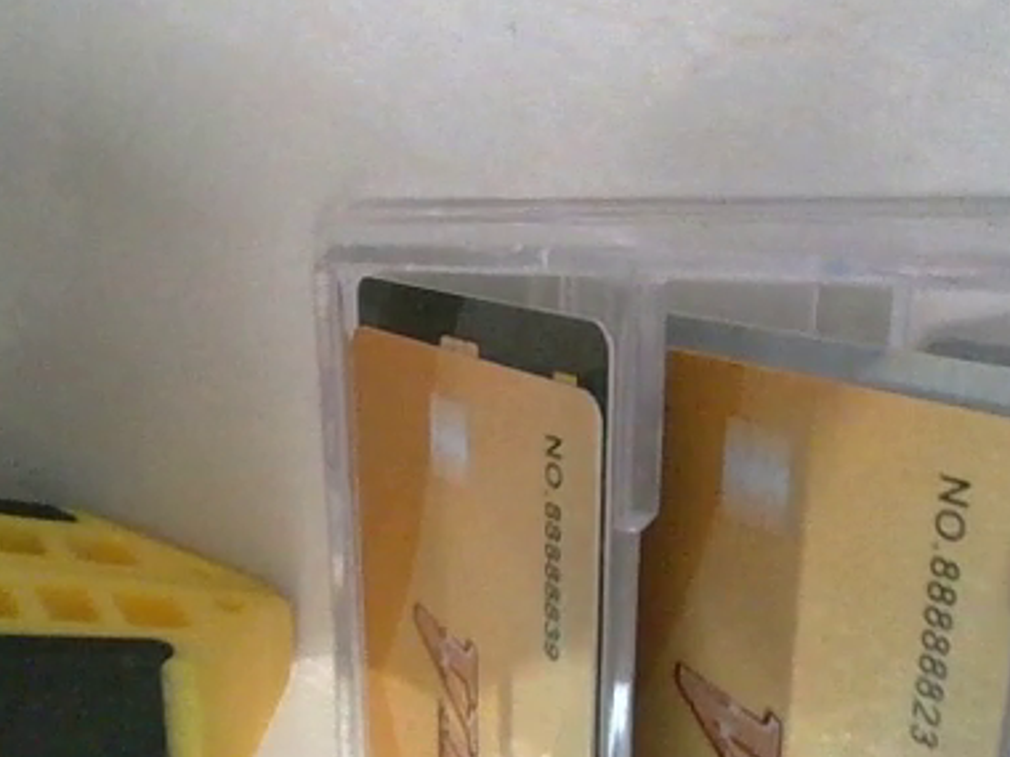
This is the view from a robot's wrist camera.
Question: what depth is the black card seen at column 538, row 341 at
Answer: 4.2 inches

